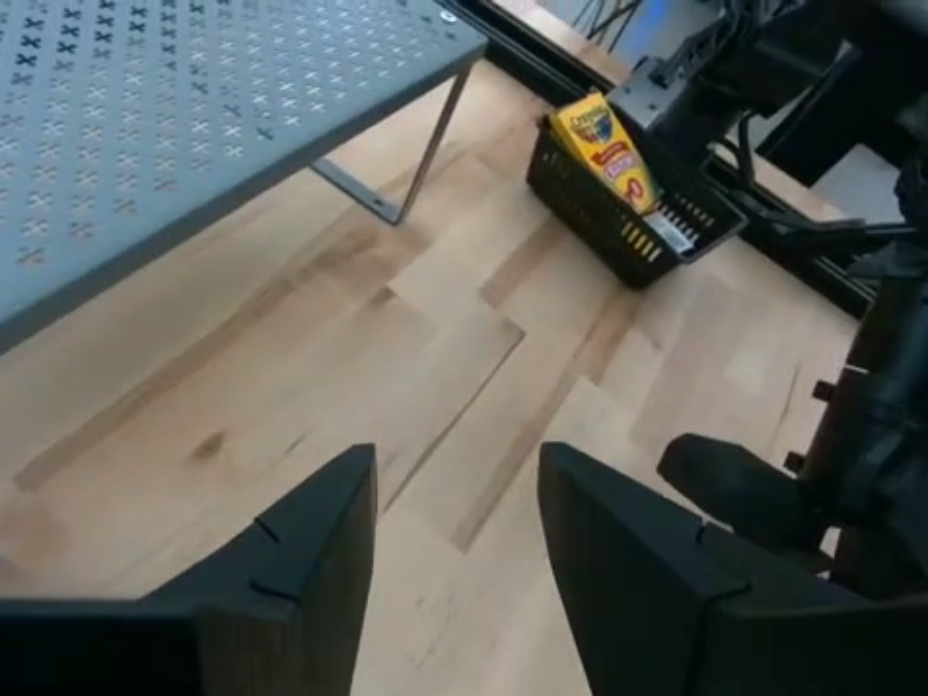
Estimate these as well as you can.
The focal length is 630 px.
How far left/right must the TCP travel to sit in line with the black basket at pixel x=625, y=242 in cm? Just the number. Use signs: + is right.
14.9
Ignoring left-right and up-down, how far ahead of the fingers along the gripper's axis is the black basket at pixel x=625, y=242 in cm? Just the number.
36.1
